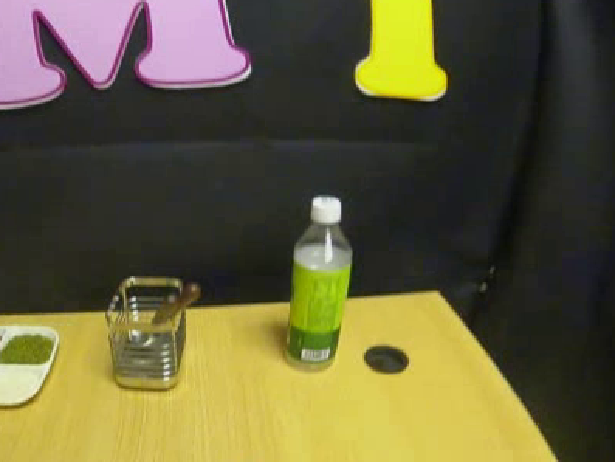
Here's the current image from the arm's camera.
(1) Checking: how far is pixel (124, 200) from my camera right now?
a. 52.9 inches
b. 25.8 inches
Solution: b. 25.8 inches
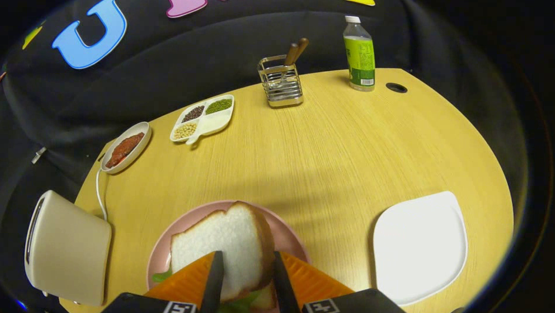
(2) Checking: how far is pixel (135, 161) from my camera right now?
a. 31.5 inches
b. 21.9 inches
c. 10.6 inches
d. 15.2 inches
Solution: d. 15.2 inches
